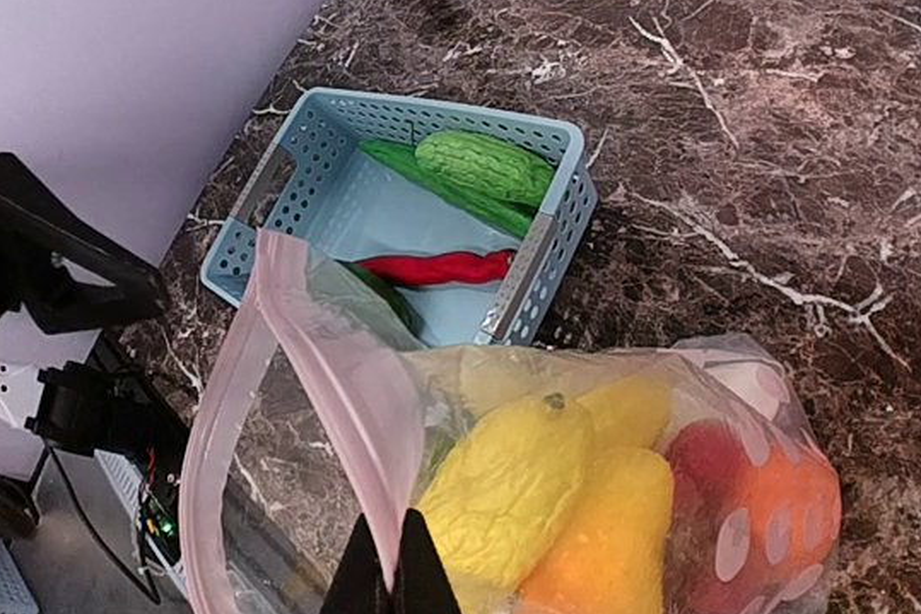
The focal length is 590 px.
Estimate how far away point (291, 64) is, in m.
0.749
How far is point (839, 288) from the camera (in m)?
0.289
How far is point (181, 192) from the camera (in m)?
0.761
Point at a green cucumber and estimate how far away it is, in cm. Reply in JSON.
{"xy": [486, 166], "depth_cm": 40.4}
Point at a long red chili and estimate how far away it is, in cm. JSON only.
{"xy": [451, 269], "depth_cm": 44.1}
